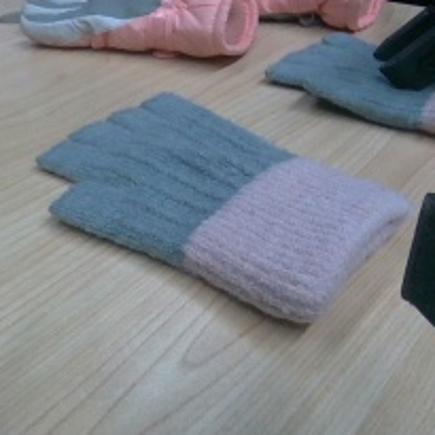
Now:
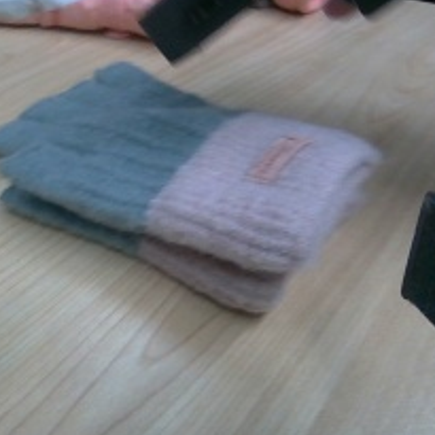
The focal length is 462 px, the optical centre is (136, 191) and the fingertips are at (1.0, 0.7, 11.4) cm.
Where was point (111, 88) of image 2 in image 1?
[154, 113]
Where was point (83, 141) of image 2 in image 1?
[129, 164]
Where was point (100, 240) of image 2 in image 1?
[145, 251]
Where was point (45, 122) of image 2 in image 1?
[92, 144]
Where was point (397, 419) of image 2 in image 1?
out of view
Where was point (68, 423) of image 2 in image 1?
[109, 421]
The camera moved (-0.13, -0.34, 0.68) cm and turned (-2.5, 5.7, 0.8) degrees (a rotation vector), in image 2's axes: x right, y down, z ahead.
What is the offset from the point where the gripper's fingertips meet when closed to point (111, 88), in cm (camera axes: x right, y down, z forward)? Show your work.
Match in image 1: (154, 113)
Lens distortion: small
Without the rotation = (154, 113) rotated by (2.5, -5.7, -0.8) degrees = (107, 92)
Shift in x = 107 − 111 = -4 px, too small to triangulate
Depth by eye ≈ 24.5 cm
Right of the camera = (x − centre x) × depth / focal length = (111 − 136) × 24.5 / 462 = -1.3 cm
Down from the camera = (y − centre y) × depth / focal length = (88 − 191) × 24.5 / 462 = -5.5 cm
From the fingertips = (right, down, depth) − fingertips = (-1.3, -5.5, 24.5) − (1.0, 0.7, 11.4) = (-2.3, -6.2, 13.1) cm
Between the fingers? no
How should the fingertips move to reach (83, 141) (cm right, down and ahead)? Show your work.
Match in image 1: (129, 164)
Lens distortion: small
Without the rotation = (129, 164) rotated by (2.5, -5.7, -0.8) degrees = (82, 144)
Shift in y = 144 − 141 = 3 px, too small to triangulate
Depth by eye ≈ 19.7 cm
Right of the camera = (x − centre x) × depth / focal length = (83 − 136) × 19.7 / 462 = -2.3 cm
Down from the camera = (y − centre y) × depth / focal length = (141 − 191) × 19.7 / 462 = -2.1 cm
From the fingertips = (right, down, depth) − fingertips = (-2.3, -2.1, 19.7) − (1.0, 0.7, 11.4) = (-3.3, -2.8, 8.3) cm
Between the fingers? no
